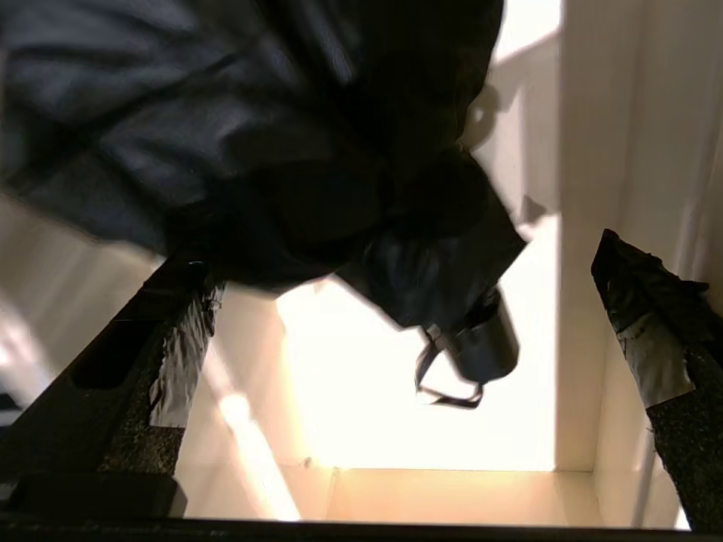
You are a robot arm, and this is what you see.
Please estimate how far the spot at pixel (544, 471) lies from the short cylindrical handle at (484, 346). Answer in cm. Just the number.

15.9

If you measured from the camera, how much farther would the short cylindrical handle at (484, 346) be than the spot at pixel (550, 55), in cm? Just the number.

3.7

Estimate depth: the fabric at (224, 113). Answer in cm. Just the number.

12.3

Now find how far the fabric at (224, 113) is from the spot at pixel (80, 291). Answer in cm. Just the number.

8.3

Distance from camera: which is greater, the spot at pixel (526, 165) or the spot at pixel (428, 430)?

spot at pixel (428, 430)

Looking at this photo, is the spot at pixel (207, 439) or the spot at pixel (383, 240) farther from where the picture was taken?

spot at pixel (207, 439)

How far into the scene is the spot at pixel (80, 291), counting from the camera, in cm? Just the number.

16.0

